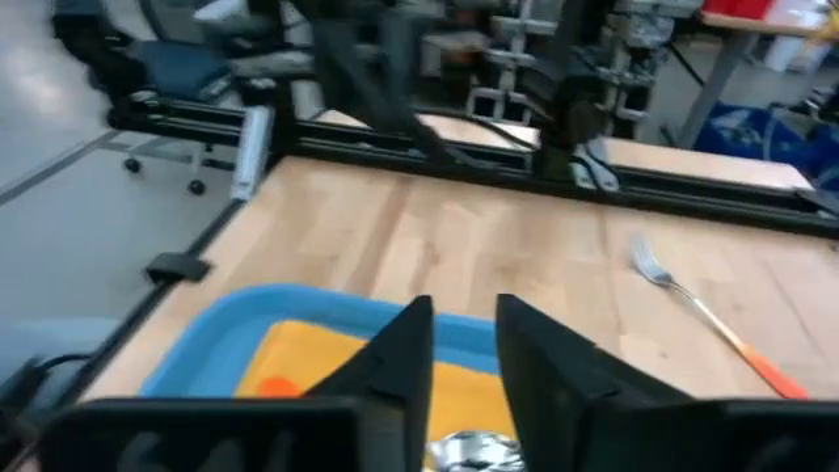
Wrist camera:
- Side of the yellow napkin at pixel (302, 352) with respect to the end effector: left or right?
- Left.
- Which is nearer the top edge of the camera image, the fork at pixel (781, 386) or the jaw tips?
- The jaw tips.
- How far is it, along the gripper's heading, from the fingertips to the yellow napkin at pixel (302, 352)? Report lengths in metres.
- About 0.193 m.
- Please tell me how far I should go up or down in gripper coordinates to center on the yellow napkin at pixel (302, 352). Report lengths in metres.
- 0.152 m down.
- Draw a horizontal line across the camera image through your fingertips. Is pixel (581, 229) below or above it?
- Above.
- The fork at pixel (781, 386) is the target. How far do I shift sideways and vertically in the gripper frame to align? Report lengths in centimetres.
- 29.5 cm to the right / 18.6 cm down.
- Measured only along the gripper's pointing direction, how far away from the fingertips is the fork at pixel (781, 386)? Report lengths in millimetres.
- About 193 mm.
